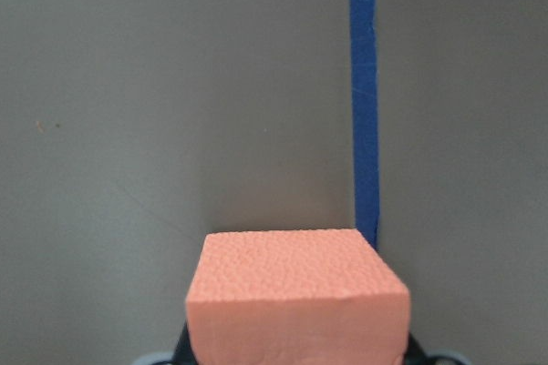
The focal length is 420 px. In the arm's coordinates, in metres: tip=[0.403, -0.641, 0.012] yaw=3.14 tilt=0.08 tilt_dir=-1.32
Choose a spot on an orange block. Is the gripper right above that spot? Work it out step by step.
Orange block: at (294, 303)
Going straight down, the gripper lands at: (289, 324)
Gap right in the image ≈ -0.001 m
Gap up in the image ≈ 0.024 m
Image right, in the arm's axes = (cos(yaw), sin(yaw)) = (cos(3.14), sin(3.14)) = (-1.000, 0.002)
Image up, in the arm's axes = (-sin(yaw), cos(yaw)) = (-0.002, -1.000)
Move = gap right × image right + gap up × image up = -0.001 × (-1.000, 0.002) + 0.024 × (-0.002, -1.000) = (0.001, -0.024) m
Target = tip + move = (0.403, -0.641) + (0.001, -0.024) = (0.404, -0.665) m
Length of the move = √(0.001² + (-0.024)²) = 0.024 m
Lined up (within 0.02 m)? 0.024 ≥ 0.02, so no
